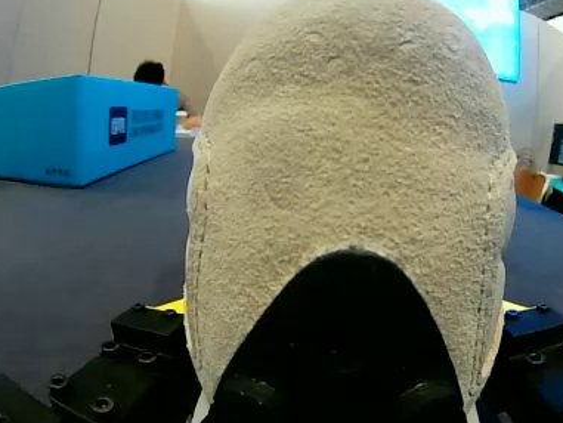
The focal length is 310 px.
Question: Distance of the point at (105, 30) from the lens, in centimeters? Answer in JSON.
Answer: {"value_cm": 186.3}

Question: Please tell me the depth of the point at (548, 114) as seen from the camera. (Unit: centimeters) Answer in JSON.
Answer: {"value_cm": 179.4}

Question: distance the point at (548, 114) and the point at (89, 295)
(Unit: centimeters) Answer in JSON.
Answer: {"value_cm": 294.4}

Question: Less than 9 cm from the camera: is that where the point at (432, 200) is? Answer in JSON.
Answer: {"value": true}

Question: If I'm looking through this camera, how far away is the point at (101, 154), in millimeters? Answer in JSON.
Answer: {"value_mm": 387}

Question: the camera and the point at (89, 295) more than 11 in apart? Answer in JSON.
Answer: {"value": false}

